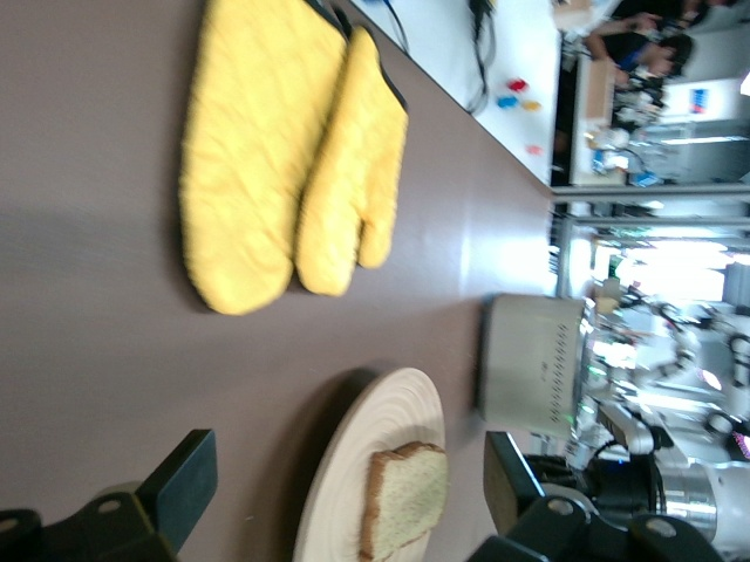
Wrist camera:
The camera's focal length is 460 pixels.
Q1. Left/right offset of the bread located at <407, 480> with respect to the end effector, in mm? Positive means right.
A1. +41

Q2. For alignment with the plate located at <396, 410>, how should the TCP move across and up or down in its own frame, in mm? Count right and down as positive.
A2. (+29, +100)

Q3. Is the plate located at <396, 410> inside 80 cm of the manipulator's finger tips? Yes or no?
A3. Yes

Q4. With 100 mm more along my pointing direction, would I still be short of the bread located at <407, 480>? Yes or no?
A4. Yes

